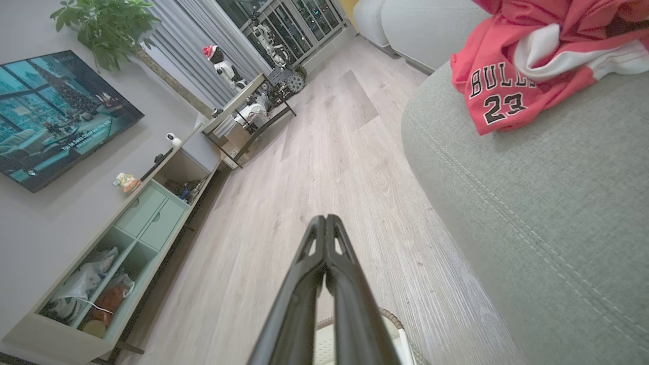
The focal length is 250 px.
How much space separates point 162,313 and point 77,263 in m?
0.523

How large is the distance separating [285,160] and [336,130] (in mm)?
440

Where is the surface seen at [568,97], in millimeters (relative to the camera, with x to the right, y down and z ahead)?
(214, -75, 214)

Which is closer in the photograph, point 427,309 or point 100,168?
point 427,309

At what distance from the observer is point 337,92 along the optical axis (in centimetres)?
209.8

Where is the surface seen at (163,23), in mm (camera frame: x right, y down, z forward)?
(-1966, -1956, 3041)

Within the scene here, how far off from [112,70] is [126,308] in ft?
7.486

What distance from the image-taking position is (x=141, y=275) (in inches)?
59.53

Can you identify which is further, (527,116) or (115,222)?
(115,222)

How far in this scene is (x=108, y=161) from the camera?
6.305ft

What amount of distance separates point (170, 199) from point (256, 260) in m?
1.077

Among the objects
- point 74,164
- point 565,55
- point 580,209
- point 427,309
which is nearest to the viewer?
point 580,209

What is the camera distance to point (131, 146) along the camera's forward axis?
214.1 centimetres

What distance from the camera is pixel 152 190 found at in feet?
5.695

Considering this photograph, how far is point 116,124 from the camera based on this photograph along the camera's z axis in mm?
2037

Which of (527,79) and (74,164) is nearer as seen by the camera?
(527,79)

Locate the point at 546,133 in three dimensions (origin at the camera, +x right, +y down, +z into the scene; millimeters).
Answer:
(192, -42, 212)

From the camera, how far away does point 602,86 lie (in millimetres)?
198

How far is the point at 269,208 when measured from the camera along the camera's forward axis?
55.63 inches

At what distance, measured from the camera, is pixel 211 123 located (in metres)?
2.242

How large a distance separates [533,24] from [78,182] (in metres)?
2.372

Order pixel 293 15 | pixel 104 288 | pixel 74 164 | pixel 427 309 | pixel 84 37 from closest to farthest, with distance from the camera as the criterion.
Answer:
pixel 427 309, pixel 104 288, pixel 74 164, pixel 84 37, pixel 293 15

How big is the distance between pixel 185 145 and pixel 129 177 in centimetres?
48.7
